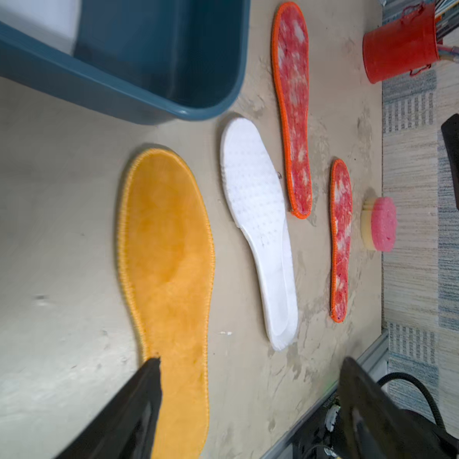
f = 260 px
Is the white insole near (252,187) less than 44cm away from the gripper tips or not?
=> Yep.
